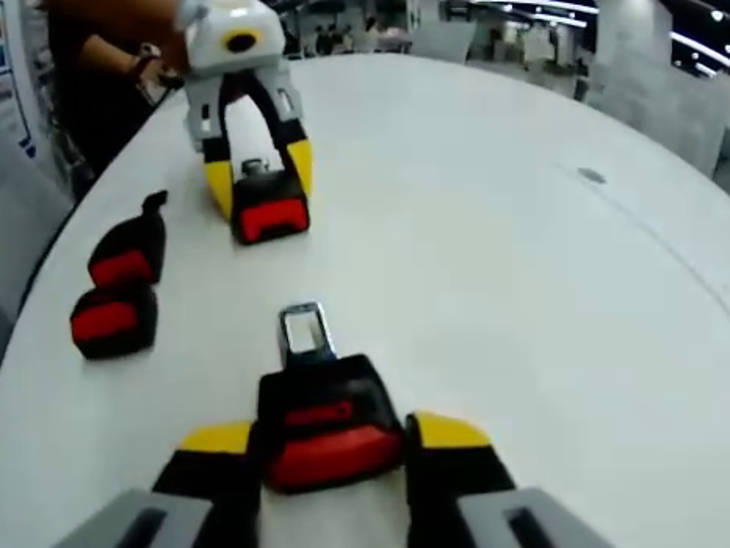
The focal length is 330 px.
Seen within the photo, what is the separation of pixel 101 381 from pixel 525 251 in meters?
0.28

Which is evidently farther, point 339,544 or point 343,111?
point 343,111

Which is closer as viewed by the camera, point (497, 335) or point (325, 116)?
point (497, 335)

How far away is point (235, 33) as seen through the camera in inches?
6.90

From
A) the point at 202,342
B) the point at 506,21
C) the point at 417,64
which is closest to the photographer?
the point at 202,342

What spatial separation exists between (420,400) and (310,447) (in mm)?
59

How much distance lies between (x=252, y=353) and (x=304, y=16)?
6096 millimetres

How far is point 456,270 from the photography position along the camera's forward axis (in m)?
0.20

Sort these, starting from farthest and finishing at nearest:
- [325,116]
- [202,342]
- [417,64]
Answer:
[417,64] > [325,116] > [202,342]

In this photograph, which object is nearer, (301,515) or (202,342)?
(301,515)

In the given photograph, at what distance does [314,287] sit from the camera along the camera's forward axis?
18.6 centimetres

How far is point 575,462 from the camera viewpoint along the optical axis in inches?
4.13

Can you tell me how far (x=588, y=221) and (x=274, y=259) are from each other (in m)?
0.26

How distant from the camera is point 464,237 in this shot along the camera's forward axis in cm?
22.2

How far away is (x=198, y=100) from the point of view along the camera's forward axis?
0.21 m

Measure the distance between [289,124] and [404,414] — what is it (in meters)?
0.22

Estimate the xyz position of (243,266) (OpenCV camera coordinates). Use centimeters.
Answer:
(-7.7, -0.5, 20.0)

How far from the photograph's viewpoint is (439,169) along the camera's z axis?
0.31 metres

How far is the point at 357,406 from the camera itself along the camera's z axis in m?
0.10

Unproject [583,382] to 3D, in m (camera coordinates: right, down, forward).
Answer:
(0.112, 0.053, 0.134)

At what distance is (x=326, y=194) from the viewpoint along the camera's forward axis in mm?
268

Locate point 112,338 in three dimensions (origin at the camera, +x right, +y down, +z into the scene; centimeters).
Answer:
(-12.9, 3.4, 13.2)

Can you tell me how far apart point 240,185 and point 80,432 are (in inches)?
7.82
